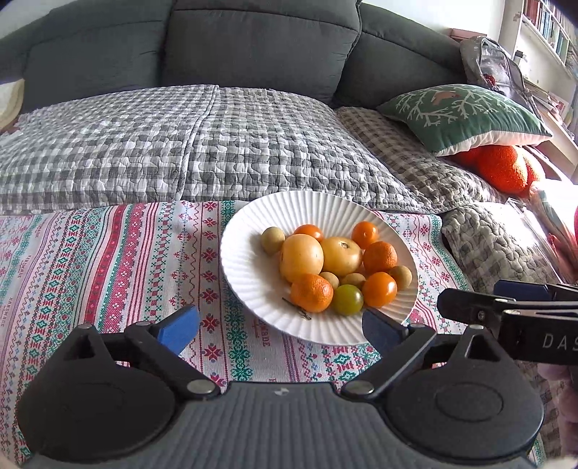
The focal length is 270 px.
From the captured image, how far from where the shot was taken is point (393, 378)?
64mm

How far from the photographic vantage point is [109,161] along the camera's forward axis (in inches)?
12.37

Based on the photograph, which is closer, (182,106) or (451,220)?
(451,220)

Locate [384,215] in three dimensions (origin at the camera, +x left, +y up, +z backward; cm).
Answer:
(-14.8, 4.5, -36.3)

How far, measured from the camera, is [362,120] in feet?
2.200

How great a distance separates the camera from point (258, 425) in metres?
0.048

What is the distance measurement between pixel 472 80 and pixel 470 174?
542 millimetres

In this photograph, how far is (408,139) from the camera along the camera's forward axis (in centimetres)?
58.1

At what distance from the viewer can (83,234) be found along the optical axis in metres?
0.281

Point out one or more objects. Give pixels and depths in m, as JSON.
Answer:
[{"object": "striped patterned cloth", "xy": [108, 271], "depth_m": 0.252}, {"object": "white ribbed bowl", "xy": [253, 289], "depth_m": 0.239}, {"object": "grey checked quilt", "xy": [181, 144], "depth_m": 0.349}]

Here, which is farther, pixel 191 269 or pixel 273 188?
pixel 273 188

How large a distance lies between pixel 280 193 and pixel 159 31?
0.762m

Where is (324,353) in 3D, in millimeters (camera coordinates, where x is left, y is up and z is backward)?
(-40, -98, -233)

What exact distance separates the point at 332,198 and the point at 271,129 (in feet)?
0.622

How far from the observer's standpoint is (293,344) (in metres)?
0.233

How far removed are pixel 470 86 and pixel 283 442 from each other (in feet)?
2.549

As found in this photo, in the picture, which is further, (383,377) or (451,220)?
(451,220)

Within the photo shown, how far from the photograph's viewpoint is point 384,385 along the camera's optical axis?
0.200 feet
